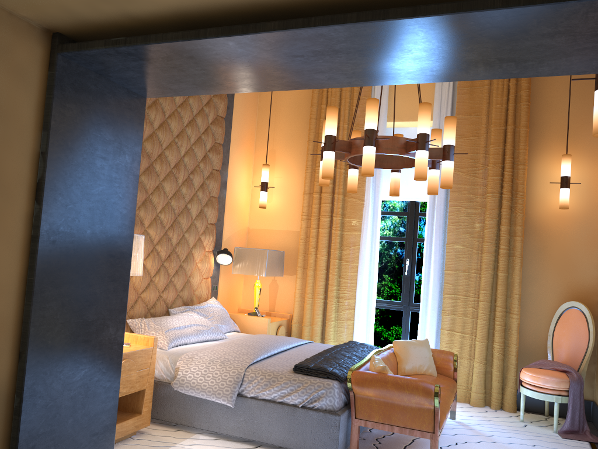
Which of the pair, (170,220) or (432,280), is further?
(432,280)

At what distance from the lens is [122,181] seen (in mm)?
2554

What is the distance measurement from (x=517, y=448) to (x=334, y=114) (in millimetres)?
2933

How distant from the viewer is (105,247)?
247 centimetres

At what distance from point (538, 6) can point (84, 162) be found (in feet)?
6.15

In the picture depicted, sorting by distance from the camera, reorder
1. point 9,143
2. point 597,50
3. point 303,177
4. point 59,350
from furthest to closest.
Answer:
point 303,177 → point 59,350 → point 9,143 → point 597,50

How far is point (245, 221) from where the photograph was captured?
21.2 feet

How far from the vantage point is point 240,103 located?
6.19 m

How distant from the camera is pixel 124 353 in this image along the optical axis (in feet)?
11.3

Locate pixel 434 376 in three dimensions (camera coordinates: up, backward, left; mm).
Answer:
(-1250, -4602, -1202)

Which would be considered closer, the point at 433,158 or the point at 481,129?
the point at 433,158

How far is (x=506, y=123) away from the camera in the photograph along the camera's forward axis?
5.35m

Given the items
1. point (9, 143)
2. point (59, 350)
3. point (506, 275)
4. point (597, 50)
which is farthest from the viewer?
point (506, 275)

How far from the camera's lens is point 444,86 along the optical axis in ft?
18.6

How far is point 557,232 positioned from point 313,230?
8.37 feet

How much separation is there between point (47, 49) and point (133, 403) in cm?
251

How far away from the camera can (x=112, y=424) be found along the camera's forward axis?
258cm

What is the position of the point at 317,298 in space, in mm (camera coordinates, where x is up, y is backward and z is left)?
(-716, -5887, -209)

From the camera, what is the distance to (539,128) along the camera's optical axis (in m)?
5.38

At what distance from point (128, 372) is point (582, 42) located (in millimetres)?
3125

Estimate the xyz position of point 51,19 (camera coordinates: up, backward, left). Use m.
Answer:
(0.85, -2.03, 0.97)

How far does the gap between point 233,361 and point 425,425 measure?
143 centimetres

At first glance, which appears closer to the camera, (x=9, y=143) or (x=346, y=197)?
(x=9, y=143)
